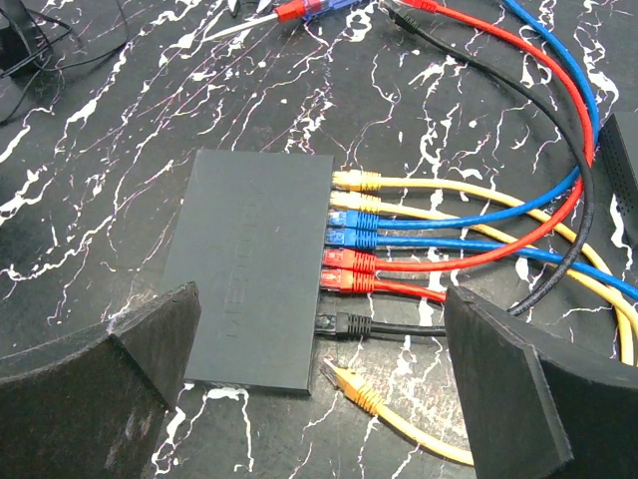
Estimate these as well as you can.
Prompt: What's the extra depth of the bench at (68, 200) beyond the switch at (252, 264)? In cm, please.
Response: 6.3 cm

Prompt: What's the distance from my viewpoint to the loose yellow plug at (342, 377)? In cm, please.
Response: 25.2 cm

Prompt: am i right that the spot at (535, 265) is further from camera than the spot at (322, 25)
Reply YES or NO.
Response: NO

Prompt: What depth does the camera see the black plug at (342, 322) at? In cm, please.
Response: 26.2 cm

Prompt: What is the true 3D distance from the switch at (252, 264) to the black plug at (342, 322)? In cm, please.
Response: 6.6 cm

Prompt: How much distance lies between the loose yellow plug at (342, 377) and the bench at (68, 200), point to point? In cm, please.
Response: 24.6 cm

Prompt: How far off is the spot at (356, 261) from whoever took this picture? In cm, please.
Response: 27.7 cm

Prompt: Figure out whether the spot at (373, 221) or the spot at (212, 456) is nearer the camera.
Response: The spot at (212, 456)

